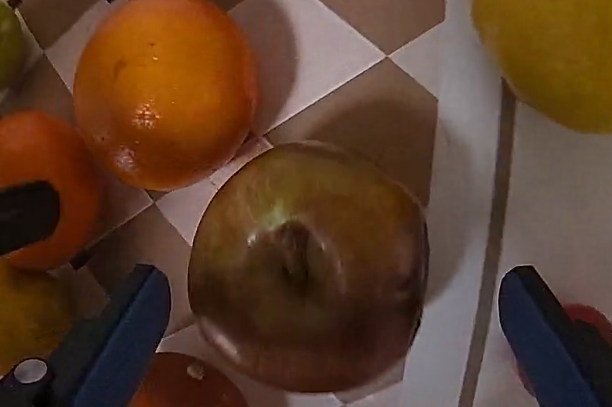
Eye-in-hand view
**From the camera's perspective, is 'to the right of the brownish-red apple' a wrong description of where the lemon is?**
no

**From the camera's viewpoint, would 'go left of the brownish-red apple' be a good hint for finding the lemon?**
no

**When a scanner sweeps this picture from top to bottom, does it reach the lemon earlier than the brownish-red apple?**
yes

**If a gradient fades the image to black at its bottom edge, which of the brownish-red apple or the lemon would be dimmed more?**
the brownish-red apple

